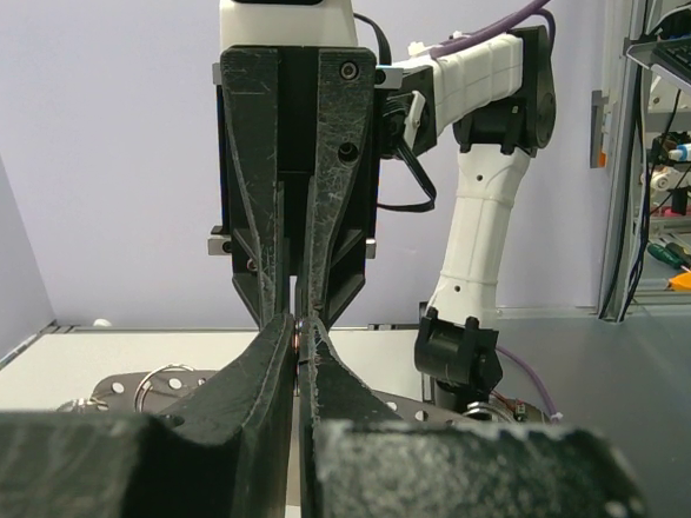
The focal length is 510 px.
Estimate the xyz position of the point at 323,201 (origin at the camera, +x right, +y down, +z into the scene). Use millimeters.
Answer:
(-9, -21, 189)

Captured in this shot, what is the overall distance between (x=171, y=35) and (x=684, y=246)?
1.07 metres

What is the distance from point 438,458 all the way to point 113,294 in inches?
41.73

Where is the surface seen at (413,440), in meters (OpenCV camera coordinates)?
(0.004, 0.012, 0.033)

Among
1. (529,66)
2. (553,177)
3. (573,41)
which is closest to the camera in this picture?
(529,66)

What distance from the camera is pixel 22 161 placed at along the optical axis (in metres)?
0.90

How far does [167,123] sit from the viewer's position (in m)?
0.84

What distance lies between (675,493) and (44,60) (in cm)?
104.8

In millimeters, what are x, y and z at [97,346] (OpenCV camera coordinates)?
(-444, 157, 881)

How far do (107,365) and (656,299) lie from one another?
921 mm

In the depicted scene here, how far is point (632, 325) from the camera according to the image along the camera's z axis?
803 millimetres

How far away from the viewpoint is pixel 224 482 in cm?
4.9

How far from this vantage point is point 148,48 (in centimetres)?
79.7

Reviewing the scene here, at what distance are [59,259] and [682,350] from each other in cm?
106.8

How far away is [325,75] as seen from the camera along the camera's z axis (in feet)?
0.65

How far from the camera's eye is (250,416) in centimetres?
7.6

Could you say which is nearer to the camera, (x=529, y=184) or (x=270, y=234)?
(x=270, y=234)

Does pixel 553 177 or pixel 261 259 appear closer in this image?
pixel 261 259

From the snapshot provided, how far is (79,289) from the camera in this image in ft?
3.24

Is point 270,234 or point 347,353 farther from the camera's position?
point 347,353

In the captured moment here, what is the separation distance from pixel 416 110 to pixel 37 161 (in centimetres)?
82.5

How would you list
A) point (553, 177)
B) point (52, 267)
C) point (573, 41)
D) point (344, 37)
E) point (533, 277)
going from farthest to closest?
1. point (52, 267)
2. point (533, 277)
3. point (553, 177)
4. point (573, 41)
5. point (344, 37)

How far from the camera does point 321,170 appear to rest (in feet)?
0.63
